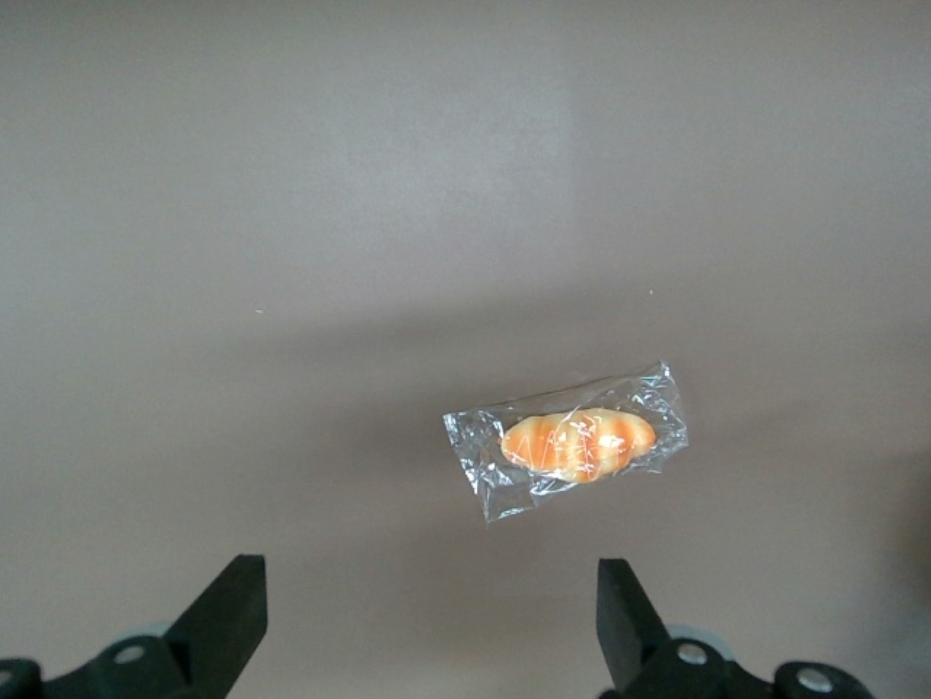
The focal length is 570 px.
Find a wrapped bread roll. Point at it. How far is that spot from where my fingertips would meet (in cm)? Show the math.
Where the fingertips would meet: pixel (427, 538), depth ≈ 16.3 cm
Wrapped bread roll: pixel (573, 441), depth ≈ 47.0 cm
Forward = object depth - fingertip depth = 47.0 - 16.3 = 30.7 cm
Right of the fingertips ≈ 9.9 cm
Down from the fingertips ≈ 1.8 cm
Straight-line distance = √(forward² + right² + down²) = √(30.7² + 9.9² + 1.8²) = 32.3 cm
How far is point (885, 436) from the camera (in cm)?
52.0
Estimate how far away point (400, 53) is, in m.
0.433
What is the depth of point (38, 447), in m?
0.488
